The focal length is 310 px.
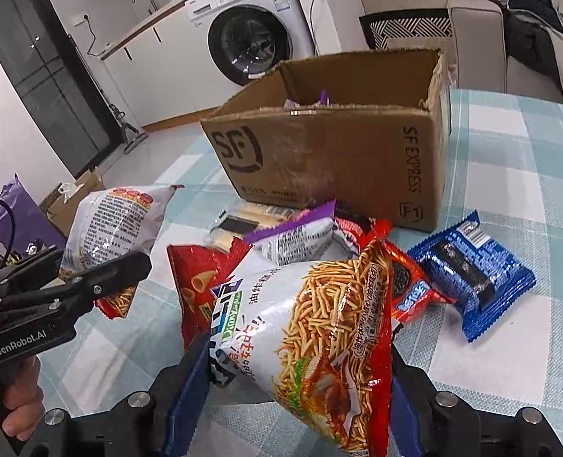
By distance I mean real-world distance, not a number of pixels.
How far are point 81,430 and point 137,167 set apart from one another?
8.024 ft

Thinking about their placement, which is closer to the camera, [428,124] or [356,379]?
[356,379]

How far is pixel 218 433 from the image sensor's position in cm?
16.3

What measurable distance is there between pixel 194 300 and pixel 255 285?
9.1 centimetres

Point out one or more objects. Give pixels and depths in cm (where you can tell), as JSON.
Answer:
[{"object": "red chip bag", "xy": [202, 282], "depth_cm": 18.6}, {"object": "purple-edged packet", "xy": [297, 232]}]

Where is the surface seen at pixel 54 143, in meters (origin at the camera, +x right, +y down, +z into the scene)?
(-1.934, -0.794, 2.041)

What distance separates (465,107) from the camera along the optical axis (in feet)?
1.137

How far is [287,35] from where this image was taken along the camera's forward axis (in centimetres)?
137.9

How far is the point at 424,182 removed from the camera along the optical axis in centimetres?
18.9

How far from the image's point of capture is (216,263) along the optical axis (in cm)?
19.2

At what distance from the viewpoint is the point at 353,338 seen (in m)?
0.089

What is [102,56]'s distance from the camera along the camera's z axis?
7.206ft

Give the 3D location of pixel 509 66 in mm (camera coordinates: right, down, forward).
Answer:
(797, -616, 760)

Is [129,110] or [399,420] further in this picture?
[129,110]

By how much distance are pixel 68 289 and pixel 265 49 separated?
5.945 ft

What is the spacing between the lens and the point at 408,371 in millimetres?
83

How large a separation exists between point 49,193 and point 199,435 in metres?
1.863

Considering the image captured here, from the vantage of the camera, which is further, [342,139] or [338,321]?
[342,139]
